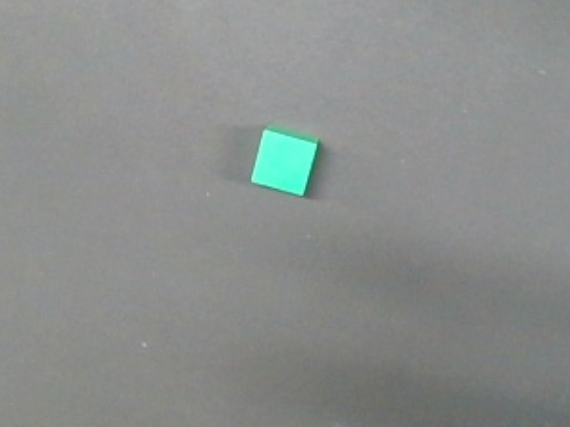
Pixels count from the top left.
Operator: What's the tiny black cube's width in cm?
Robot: I don't see the tiny black cube anywhere in the frame.
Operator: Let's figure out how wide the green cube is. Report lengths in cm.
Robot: Around 3.9 cm, I'd say.
